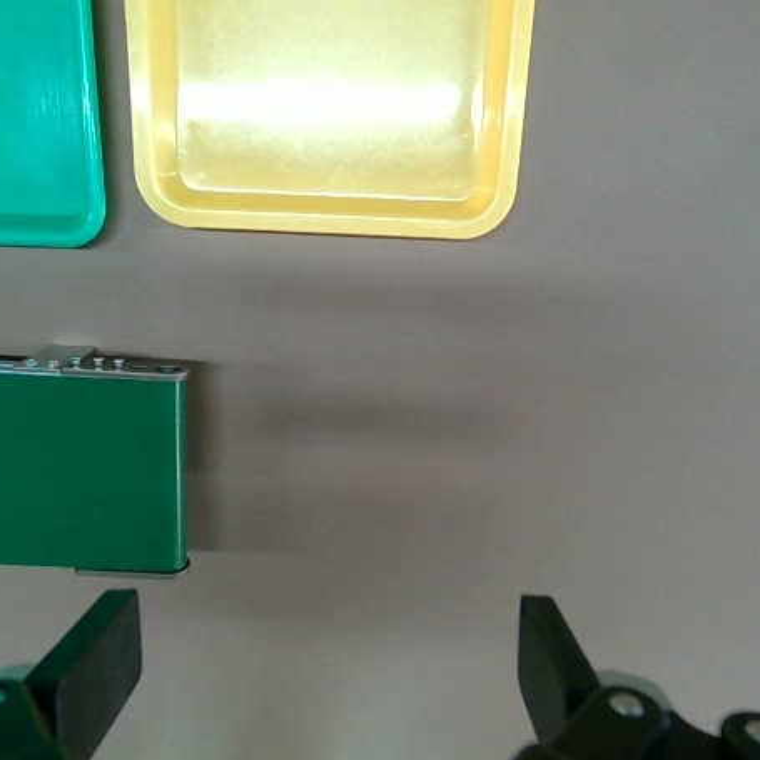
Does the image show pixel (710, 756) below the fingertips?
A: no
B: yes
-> B
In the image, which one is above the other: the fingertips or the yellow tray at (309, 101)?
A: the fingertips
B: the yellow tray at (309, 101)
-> B
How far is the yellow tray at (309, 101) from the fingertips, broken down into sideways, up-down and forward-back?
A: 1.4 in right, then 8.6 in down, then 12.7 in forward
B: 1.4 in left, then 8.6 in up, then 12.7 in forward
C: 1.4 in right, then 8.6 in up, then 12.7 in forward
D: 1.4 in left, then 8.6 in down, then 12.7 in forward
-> B
